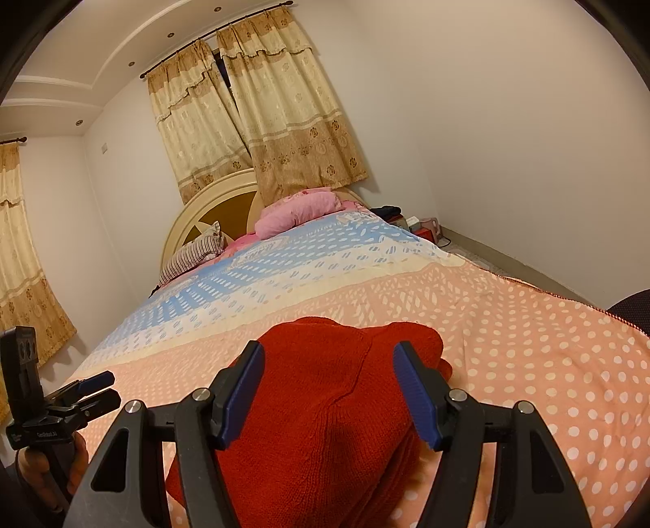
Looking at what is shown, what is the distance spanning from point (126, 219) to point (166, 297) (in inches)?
60.17

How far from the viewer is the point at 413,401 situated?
7.8 cm

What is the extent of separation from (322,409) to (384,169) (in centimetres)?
206.1

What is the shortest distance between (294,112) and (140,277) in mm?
2174

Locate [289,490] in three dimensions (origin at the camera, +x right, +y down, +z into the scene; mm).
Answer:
(-20, 111, 95)

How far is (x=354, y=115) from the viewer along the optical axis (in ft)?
5.643

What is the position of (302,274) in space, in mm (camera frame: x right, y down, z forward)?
(-64, -12, 639)

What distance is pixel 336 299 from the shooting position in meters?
0.450

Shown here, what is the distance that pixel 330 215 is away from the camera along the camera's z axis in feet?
4.624

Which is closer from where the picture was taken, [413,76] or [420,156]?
[413,76]

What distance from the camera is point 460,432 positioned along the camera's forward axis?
52mm

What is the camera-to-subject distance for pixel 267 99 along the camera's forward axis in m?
1.579

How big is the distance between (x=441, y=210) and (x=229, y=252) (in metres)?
1.695

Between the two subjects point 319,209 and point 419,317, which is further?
point 319,209

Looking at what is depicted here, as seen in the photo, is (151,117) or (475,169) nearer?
(475,169)

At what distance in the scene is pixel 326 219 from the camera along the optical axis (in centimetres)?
129.4

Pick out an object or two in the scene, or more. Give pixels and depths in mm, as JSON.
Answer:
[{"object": "striped pillow", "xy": [191, 256], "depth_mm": 1713}, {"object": "red garment", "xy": [325, 406], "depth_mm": 145}, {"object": "pink pillow", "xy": [301, 211], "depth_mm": 1445}, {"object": "headboard", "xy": [203, 203], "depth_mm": 1850}]

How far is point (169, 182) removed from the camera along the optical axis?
179.7 cm
